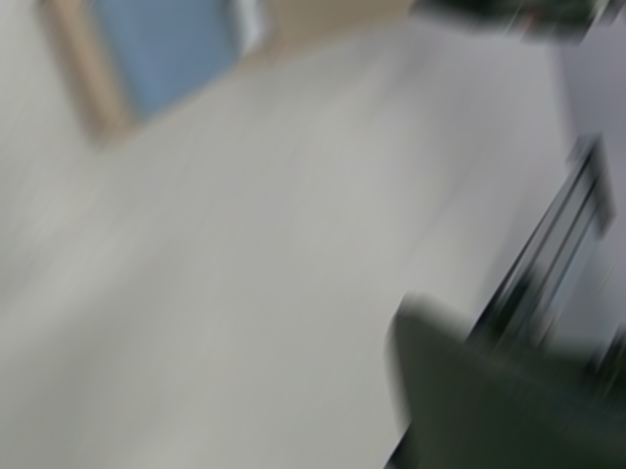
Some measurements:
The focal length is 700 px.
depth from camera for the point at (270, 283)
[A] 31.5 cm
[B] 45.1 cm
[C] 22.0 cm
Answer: A
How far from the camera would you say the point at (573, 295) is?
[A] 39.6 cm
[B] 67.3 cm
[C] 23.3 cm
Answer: B
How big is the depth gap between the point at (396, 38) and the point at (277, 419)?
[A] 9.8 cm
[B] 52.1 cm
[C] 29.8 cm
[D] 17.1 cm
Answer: A
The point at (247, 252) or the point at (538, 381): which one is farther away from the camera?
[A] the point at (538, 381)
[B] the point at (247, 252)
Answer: B
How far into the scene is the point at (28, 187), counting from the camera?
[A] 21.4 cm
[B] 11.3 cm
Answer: A
